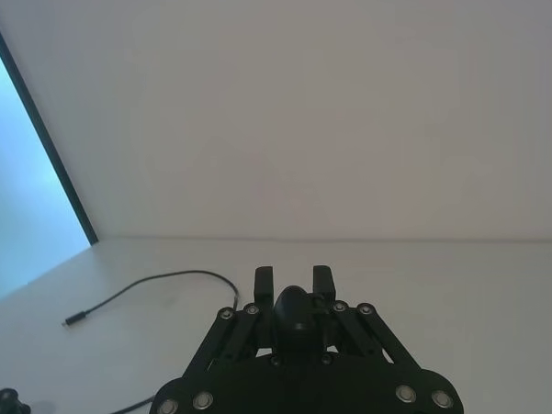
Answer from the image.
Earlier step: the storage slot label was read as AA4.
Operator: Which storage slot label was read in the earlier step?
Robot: The storage slot label was AA4.
Operator: How much is the distance from the point at <95, 289> to the small plug at pixel <73, 321>?
Robot: 9.8 cm
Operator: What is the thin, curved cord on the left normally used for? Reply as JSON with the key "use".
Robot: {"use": "connecting devices to carry power or data"}
Operator: depth of the point at <304, 139>
Robot: 61.6 cm
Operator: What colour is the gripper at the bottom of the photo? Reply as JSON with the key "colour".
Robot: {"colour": "black"}
Operator: Relative to the camera, is the small plug at pixel <73, 321> farther off than the point at <548, 397>? True or false?
Robot: true
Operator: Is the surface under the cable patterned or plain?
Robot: Plain, no pattern
Operator: Estimate the camera's range to the point at <294, 228>.
Robot: 71.2 cm
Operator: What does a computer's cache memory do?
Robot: It keeps frequently used data close to the processor so it can be reached faster.
